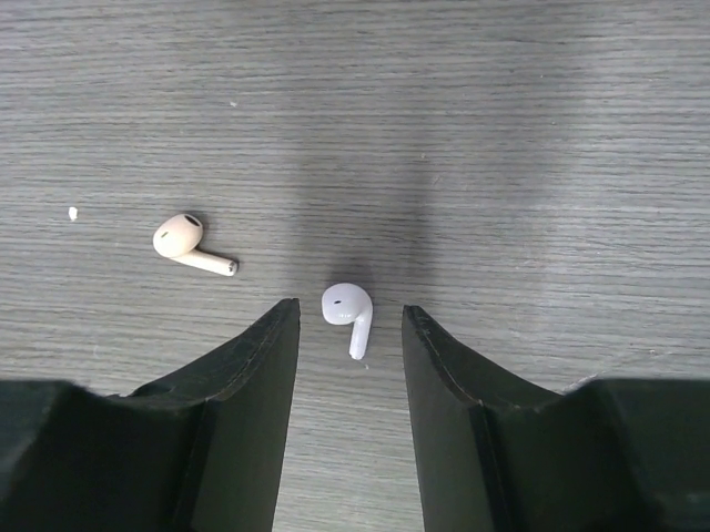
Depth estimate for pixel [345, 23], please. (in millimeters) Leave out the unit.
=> 143
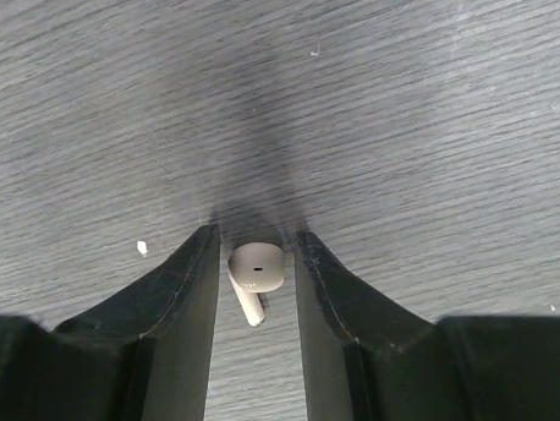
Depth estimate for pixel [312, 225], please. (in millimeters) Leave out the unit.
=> 150
